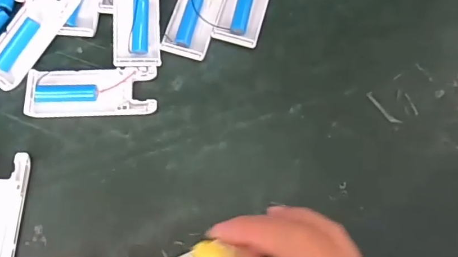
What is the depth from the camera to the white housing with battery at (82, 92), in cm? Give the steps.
Edge pixels: (24, 103), (156, 100)
Real size across the line of sight ≈ 10.9 cm
Size in pixels = √((156 − 24)² + (103 − 100)²) = 132 px
Focal length ≈ 430 px
Distance = focal length × real size ÷ size in pixels = 430 × 10.9 ÷ 132 = 35.5 cm
